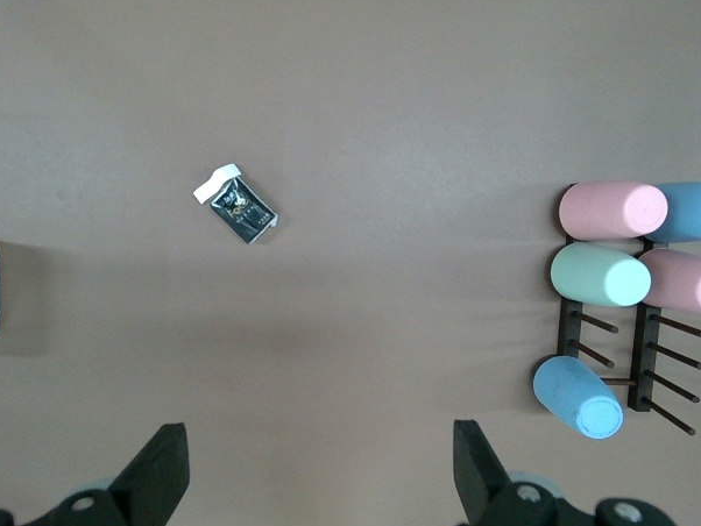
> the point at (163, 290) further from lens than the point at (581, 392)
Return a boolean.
True
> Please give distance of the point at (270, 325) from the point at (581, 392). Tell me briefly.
Best guess: 0.40 metres.
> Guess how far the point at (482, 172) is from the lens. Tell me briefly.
Looks like 0.60 metres.
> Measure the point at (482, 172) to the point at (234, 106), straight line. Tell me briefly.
About 0.34 metres.
